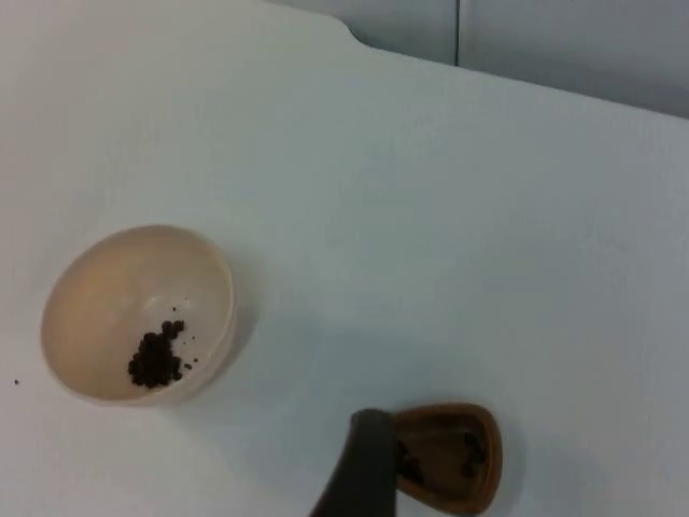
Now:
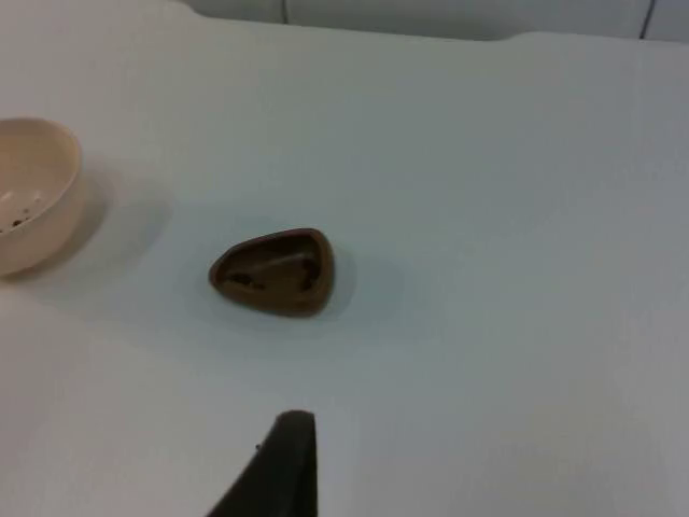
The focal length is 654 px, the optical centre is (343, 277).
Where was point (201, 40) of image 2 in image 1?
[361, 83]
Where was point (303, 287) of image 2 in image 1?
[464, 472]
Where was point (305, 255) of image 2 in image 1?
[468, 430]
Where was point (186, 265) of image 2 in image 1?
[337, 412]
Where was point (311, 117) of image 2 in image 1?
[481, 216]
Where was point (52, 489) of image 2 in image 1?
out of view
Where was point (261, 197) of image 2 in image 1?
[419, 327]
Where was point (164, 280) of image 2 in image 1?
[313, 428]
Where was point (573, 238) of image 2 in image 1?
out of view
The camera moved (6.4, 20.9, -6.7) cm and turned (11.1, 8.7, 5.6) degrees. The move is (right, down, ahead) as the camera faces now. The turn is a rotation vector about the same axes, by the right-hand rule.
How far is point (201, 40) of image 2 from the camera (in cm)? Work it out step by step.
Same point in image 1: (361, 83)
Lens distortion: small
Without the rotation = (361, 83) rotated by (-11.1, -8.7, -5.6) degrees = (250, 218)
Disparity in y = 218 - 40 = 178 px
Pixels from centre = 218 - 277 = -59 px
Depth = (focal length · move down - pixels from centre · move ahead) / disparity = (654 · 20.9 - (-59) · (-6.7)) / 178 = (13668.6 - 395.3) / 178 = 13273.3 / 178 = 74.6 cm
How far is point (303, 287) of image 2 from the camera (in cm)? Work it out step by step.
Same point in image 1: (464, 472)
Lens distortion: small
Without the rotation = (464, 472) rotated by (-11.1, -8.7, -5.6) degrees = (395, 606)
Disparity in y = 606 - 287 = 319 px
Pixels from centre = 606 - 277 = 329 px
Depth = (focal length · move down - pixels from centre · move ahead) / disparity = (654 · 20.9 - 329 · (-6.7)) / 319 = (13668.6 - (-2204.3)) / 319 = 15872.9 / 319 = 49.8 cm
